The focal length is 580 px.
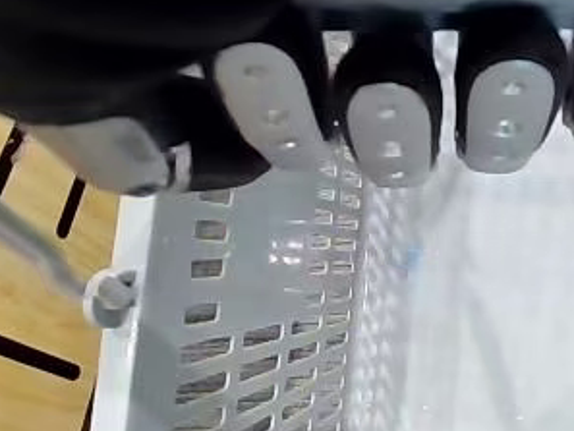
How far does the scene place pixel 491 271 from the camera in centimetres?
32.6

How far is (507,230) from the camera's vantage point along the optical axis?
32.4 cm

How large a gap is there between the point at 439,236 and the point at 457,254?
0.015 meters

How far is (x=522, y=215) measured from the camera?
321mm

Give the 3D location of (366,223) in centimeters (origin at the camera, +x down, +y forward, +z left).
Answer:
(0.4, 34.6, -4.8)

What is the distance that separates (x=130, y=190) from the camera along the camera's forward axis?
0.305 feet

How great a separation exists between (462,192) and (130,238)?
21.2 centimetres

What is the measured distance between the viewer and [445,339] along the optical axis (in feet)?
1.087

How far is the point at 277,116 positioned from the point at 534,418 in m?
0.292

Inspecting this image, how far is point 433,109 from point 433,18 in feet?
0.044

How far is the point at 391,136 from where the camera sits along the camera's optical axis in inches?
3.34

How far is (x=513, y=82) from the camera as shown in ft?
0.232

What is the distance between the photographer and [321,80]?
0.082 metres

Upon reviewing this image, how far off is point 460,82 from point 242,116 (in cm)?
3.1

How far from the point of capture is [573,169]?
0.310 m

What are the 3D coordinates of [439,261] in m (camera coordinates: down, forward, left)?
(0.028, 0.336, -0.090)

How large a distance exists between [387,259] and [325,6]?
0.281 m

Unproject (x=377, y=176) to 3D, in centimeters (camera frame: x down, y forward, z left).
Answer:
(-0.7, 9.6, -1.5)
